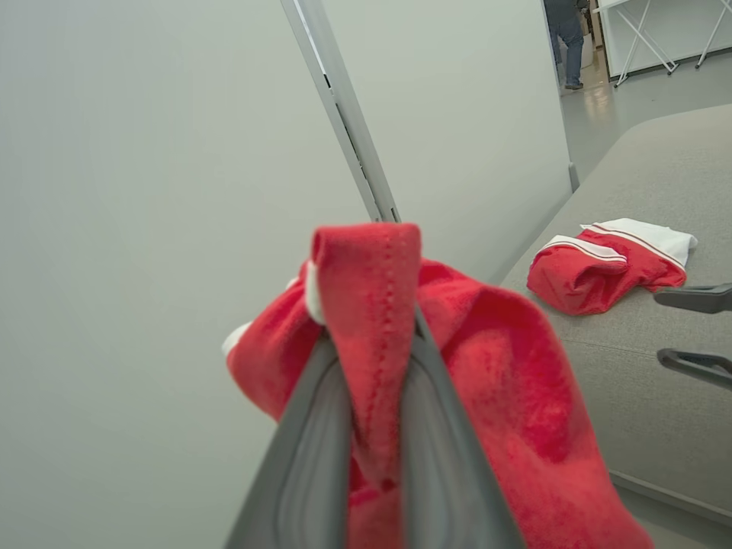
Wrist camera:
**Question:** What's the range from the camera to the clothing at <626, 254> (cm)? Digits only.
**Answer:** 52

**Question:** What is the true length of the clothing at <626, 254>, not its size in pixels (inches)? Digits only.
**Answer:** 9

